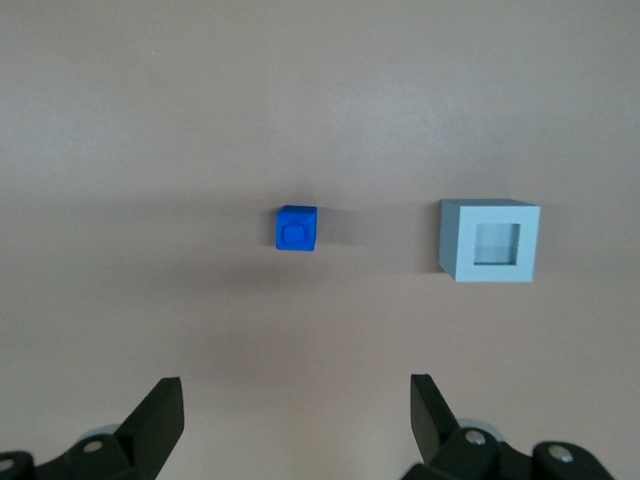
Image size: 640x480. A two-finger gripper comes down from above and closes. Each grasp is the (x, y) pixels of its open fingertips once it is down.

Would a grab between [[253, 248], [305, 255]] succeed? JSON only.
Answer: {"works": false, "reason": "slips"}

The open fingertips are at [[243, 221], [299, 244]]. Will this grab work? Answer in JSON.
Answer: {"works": false, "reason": "finger_hits_object"}

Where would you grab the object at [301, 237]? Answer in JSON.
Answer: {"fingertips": [[271, 227], [324, 228]]}

